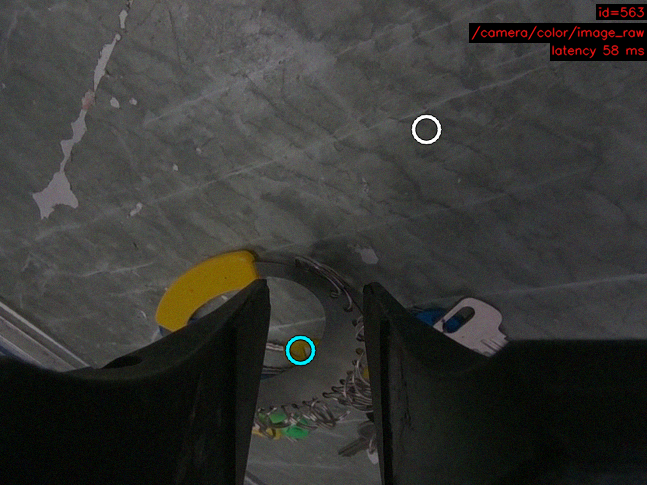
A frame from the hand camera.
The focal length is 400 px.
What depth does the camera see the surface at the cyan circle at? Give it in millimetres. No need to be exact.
197 mm
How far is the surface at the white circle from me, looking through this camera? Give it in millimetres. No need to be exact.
121 mm
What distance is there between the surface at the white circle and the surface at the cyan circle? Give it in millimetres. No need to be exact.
124 mm
